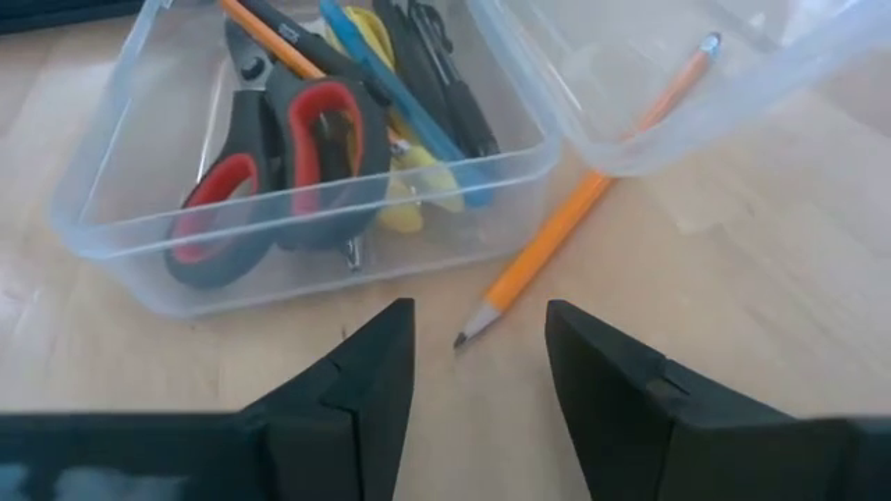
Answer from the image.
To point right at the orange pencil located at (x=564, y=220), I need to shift 27 mm right and 14 mm up.
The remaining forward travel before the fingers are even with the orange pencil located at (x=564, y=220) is 39 mm.
